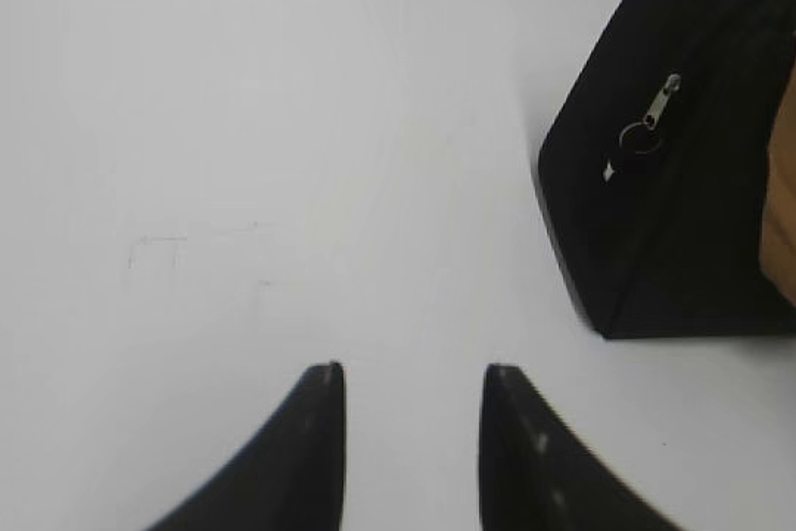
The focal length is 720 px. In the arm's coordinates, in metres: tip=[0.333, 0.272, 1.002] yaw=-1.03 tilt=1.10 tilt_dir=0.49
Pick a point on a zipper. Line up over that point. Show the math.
Zipper: pixel (655, 117)
Going straight down, the gripper lands: below the image
Error right in the image ≈ 0.131 m
Error up in the image ≈ 0.224 m
Image right, in the arm's axes = (cos(yaw), sin(yaw)) = (cos(-1.03), sin(-1.03)) = (0.515, -0.857)
Image up, in the arm's axes = (-sin(yaw), cos(yaw)) = (0.857, 0.515)
Move = error right × image right + error up × image up = 0.131 × (0.515, -0.857) + 0.224 × (0.857, 0.515) = (0.259, 0.003) m
Target = tip + move = (0.333, 0.272) + (0.259, 0.003) = (0.592, 0.275) m
Length of the move = √(0.259² + 0.003²) = 0.259 m
Lined up already (within 0.02 m)? 0.259 ≥ 0.02, so no
